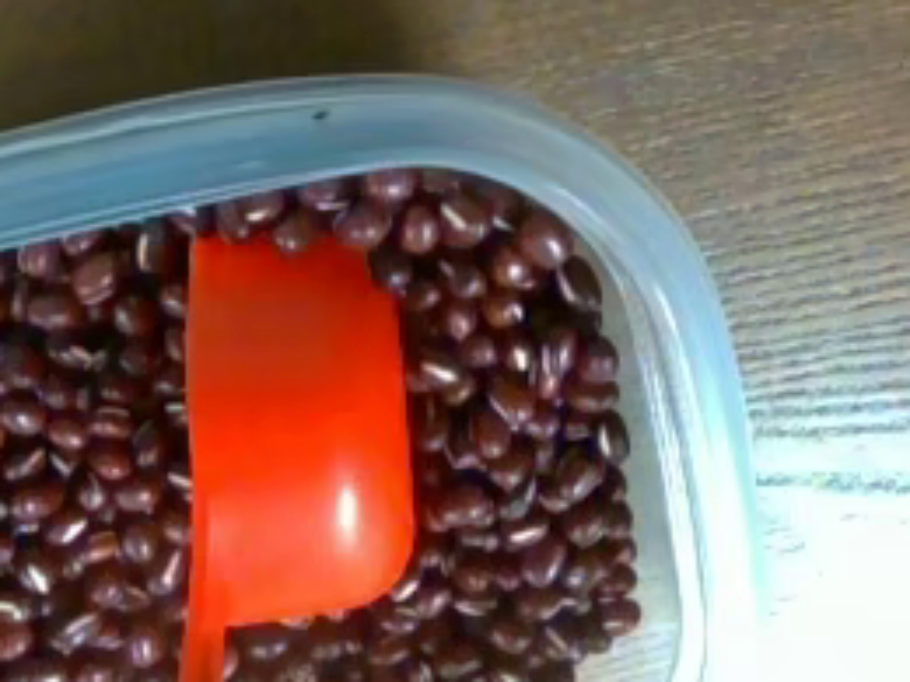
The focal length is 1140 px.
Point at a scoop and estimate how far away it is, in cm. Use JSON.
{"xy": [299, 445], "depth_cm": 14.5}
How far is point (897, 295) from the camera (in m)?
0.216
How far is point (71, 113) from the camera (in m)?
0.201
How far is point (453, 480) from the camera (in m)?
0.168
